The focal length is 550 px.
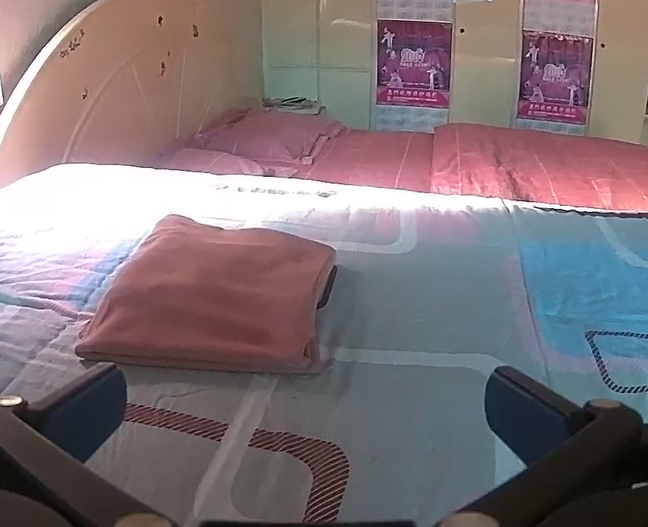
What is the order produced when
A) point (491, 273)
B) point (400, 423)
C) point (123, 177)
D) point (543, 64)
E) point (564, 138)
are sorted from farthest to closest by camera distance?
point (543, 64) > point (564, 138) > point (123, 177) > point (491, 273) > point (400, 423)

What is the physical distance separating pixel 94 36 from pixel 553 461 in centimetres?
152.0

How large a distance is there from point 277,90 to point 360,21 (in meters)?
0.580

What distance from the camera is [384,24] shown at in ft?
8.816

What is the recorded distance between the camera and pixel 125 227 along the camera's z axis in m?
0.781

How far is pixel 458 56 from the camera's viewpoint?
272.6 centimetres

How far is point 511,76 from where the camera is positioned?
274.0 centimetres

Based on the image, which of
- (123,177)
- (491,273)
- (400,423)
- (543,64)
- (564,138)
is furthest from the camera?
(543,64)

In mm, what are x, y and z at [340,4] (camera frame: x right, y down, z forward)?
(87, -1343, 2662)

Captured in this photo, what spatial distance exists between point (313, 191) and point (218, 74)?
4.982 ft

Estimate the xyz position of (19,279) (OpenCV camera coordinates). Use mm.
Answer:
(-381, 22, 623)

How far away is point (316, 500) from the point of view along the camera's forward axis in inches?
14.18

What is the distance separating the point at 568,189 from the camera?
157.6 centimetres

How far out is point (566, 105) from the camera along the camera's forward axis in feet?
9.089

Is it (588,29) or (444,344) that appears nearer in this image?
(444,344)

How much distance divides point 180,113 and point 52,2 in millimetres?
753

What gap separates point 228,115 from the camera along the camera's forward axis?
2359mm

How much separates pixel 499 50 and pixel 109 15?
207.3 centimetres

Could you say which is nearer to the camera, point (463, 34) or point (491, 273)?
point (491, 273)

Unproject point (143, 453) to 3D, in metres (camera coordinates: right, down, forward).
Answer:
(-0.134, 0.143, 0.383)

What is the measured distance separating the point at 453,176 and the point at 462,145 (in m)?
0.385

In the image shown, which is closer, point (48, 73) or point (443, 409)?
point (443, 409)

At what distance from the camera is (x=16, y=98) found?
107.6cm
